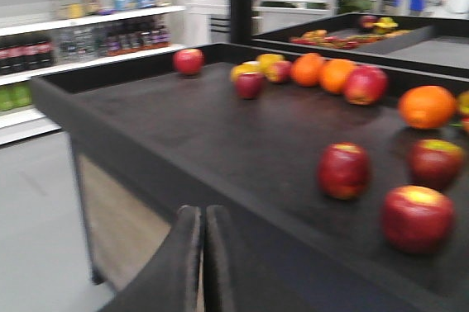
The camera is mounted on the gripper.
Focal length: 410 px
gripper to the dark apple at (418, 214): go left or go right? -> Right.
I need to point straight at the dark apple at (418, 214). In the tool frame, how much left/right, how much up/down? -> Right by 24.6 cm and down by 17.9 cm.
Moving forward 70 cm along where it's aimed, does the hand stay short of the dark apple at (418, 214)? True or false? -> False.
